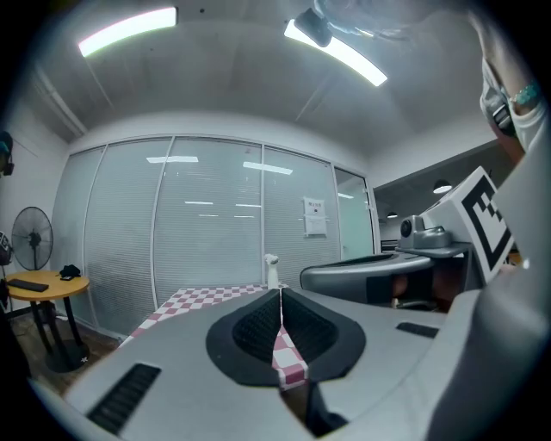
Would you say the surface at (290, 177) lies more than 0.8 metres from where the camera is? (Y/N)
Y
